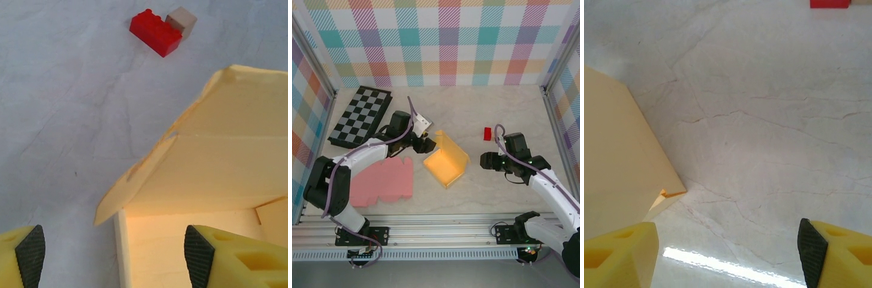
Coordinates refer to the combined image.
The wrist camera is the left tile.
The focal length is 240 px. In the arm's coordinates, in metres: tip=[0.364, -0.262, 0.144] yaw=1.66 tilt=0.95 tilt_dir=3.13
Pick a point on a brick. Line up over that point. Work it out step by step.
Brick: pixel (155, 32)
Going straight down, the gripper lands at: (93, 258)
Offset right in the picture: about 0.071 m
Offset up in the picture: about 0.261 m
Picture right, in the arm's axes = (cos(yaw), sin(yaw)) = (cos(1.66), sin(1.66)) = (-0.089, 0.996)
Picture up, in the arm's axes = (-sin(yaw), cos(yaw)) = (-0.996, -0.089)
Move = offset right * picture right + offset up * picture up = 0.071 * (-0.089, 0.996) + 0.261 * (-0.996, -0.089) = (-0.266, 0.047) m
Goal = tip + move = (0.364, -0.262) + (-0.266, 0.047) = (0.098, -0.215) m
Length of the move = sqrt((-0.266)^2 + 0.047^2) = 0.270 m
Lined up already (within 0.02 m)? 0.270 >= 0.02, so no
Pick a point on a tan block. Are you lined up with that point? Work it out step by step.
Tan block: pixel (181, 21)
Going straight down, the gripper lands at: (93, 258)
Offset right in the picture: about 0.102 m
Offset up in the picture: about 0.272 m
Picture right, in the arm's axes = (cos(yaw), sin(yaw)) = (cos(1.66), sin(1.66)) = (-0.089, 0.996)
Picture up, in the arm's axes = (-sin(yaw), cos(yaw)) = (-0.996, -0.089)
Move = offset right * picture right + offset up * picture up = 0.102 * (-0.089, 0.996) + 0.272 * (-0.996, -0.089) = (-0.280, 0.077) m
Goal = tip + move = (0.364, -0.262) + (-0.280, 0.077) = (0.084, -0.185) m
Length of the move = sqrt((-0.280)^2 + 0.077^2) = 0.290 m
Lined up (within 0.02 m)? 0.290 >= 0.02, so no
